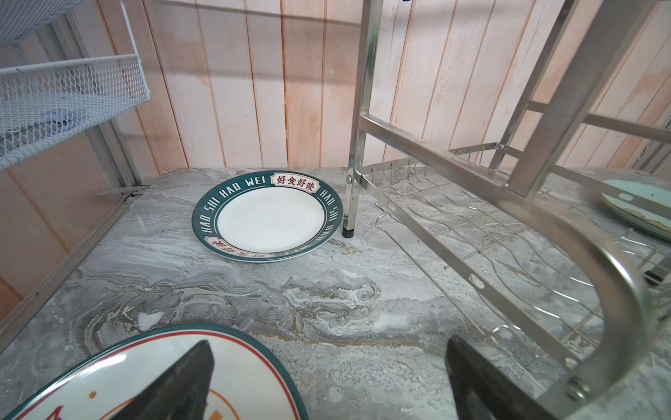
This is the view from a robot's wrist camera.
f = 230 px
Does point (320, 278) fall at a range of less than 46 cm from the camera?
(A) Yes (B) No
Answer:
A
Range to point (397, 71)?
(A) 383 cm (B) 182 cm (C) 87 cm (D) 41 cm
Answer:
D
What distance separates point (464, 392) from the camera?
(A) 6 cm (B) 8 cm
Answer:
B
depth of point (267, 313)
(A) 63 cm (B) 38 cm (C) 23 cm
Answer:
C
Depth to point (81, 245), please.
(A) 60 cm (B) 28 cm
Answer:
B
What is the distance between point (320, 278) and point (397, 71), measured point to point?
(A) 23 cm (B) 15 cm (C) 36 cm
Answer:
C
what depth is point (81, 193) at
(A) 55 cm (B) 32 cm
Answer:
B
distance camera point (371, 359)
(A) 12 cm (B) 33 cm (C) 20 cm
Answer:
C
